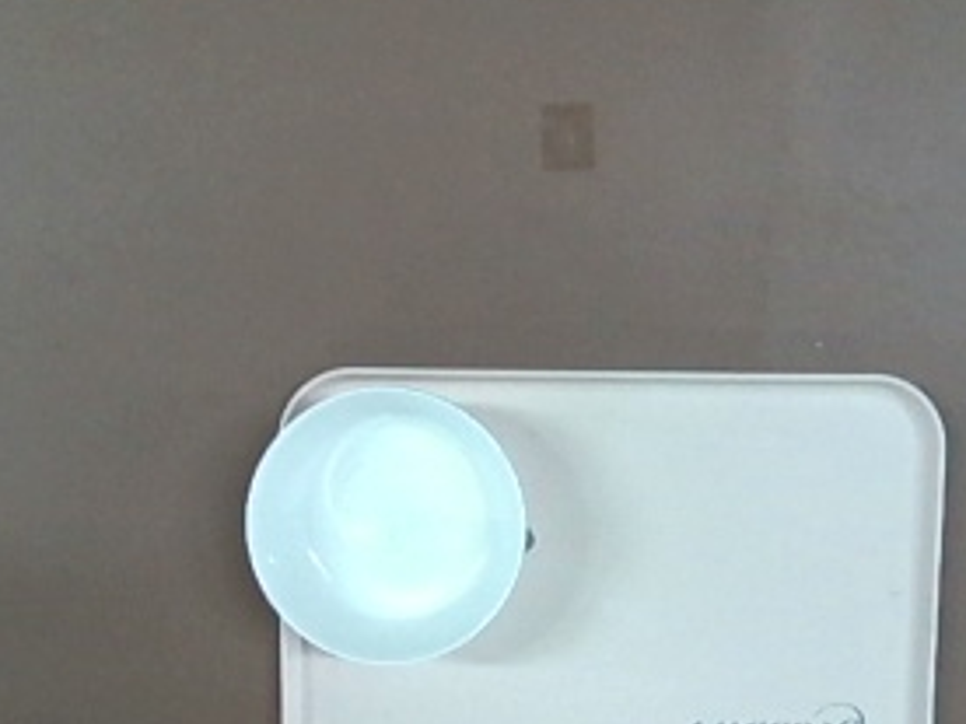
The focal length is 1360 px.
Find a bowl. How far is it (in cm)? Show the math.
Location: (383, 505)
Opposite edges: (246, 526), (523, 526)
Span in pixels = 523 - 246 = 277 px
Real span: about 11.9 cm
Distance from the camera = focal length * real span / span in pixels = 1360 * 11.9 / 277 = 58.4 cm
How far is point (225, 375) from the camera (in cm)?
62.4
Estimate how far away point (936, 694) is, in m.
0.65
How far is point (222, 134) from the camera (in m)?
0.61
